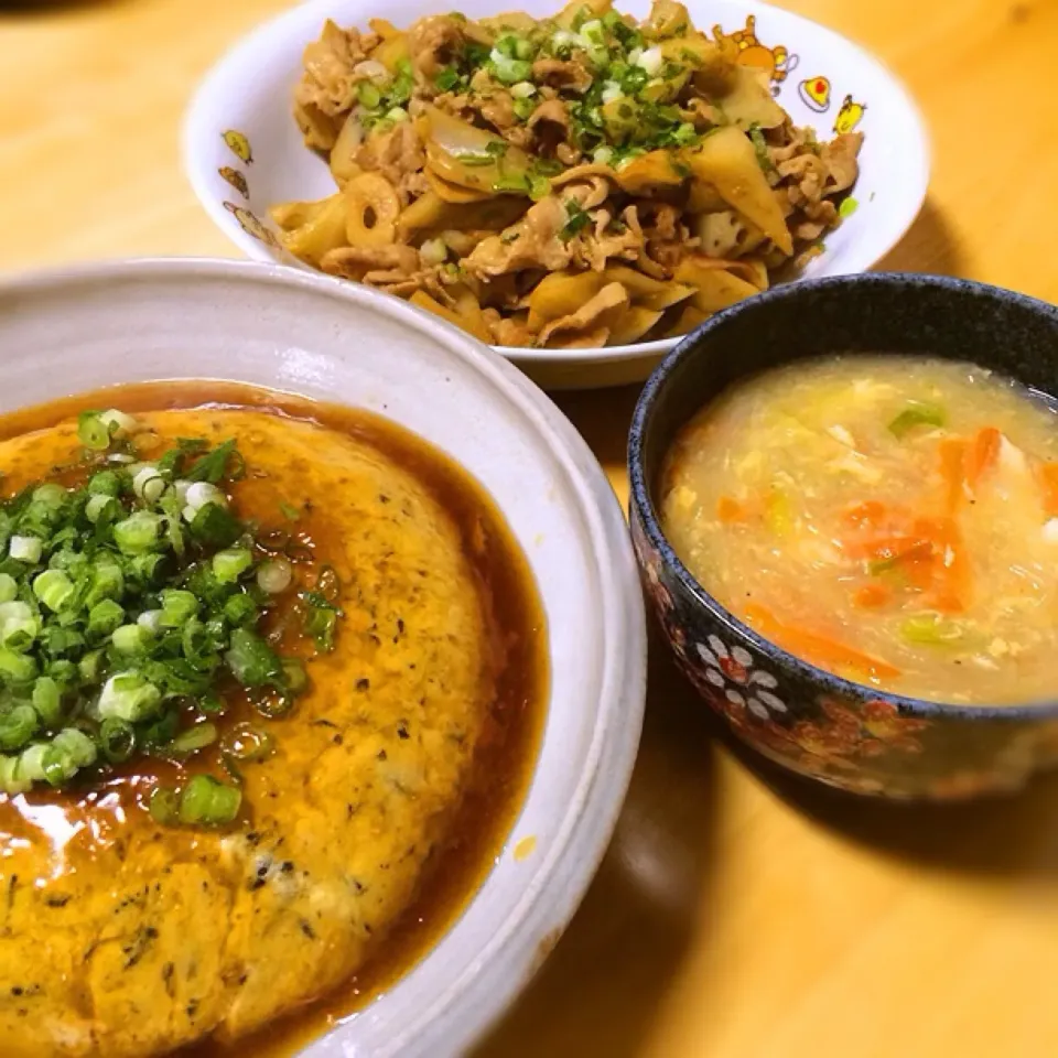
Operator: Estimate the actual length of the chopped green onion @ [931, 630]. I need it in metres.
Robot: 0.015
Operator: Any idea how wide the carrot strip in soup @ [816, 646] is? I need it in metres.
Robot: 0.007
Operator: What is the longest measurement of the carrot strip in soup @ [816, 646]? I need it in metres.
Robot: 0.040
Operator: Can you estimate how wide the chopped green onion @ [931, 630] actually is? I need it in metres.
Robot: 0.008
Operator: How much distance separates the camera from the chopped green onion @ [931, 630]? I need it in metres.
Robot: 0.370
